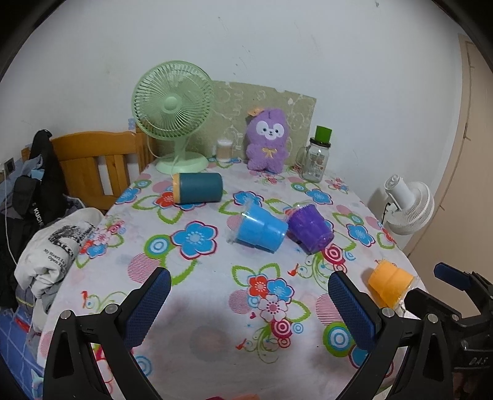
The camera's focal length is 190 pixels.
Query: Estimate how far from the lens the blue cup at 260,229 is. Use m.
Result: roughly 0.294 meters
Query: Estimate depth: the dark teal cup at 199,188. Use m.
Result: roughly 0.390 meters
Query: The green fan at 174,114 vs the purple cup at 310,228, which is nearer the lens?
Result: the purple cup
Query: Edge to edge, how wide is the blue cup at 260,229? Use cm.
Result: roughly 7.5 centimeters
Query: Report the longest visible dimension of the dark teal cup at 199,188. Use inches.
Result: roughly 4.3 inches
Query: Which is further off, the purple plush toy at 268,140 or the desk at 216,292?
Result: the purple plush toy
